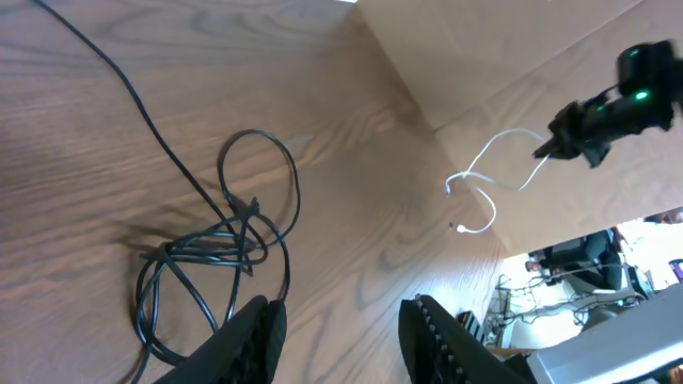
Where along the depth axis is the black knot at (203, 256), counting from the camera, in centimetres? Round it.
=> Maybe 36 centimetres.
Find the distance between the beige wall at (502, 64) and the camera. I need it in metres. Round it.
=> Somewhere near 0.80 metres.
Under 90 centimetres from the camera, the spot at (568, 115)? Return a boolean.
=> true
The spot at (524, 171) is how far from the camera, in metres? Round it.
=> The depth is 0.86 metres.
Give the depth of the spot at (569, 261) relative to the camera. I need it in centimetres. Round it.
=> Looks like 325 centimetres.
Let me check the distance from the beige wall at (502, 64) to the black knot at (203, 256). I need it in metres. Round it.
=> Roughly 0.77 metres.
